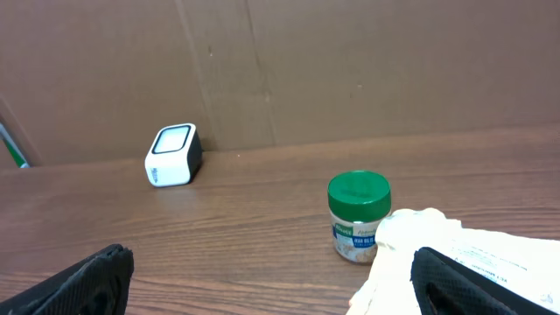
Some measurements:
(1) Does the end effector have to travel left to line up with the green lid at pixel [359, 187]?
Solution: nope
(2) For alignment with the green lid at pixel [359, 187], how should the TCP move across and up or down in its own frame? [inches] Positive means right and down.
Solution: 3.4, 3.4
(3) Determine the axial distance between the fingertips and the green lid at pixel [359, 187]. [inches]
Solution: 7.5
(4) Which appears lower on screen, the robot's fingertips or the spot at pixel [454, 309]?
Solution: the spot at pixel [454, 309]
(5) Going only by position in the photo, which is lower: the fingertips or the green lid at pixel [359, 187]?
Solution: the fingertips
